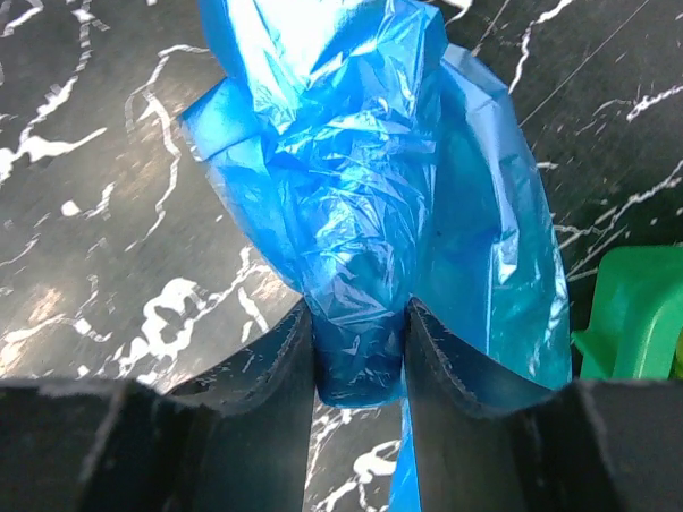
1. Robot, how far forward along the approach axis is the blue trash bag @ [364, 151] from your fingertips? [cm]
1.7 cm
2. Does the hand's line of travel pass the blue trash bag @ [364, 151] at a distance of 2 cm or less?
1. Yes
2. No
2
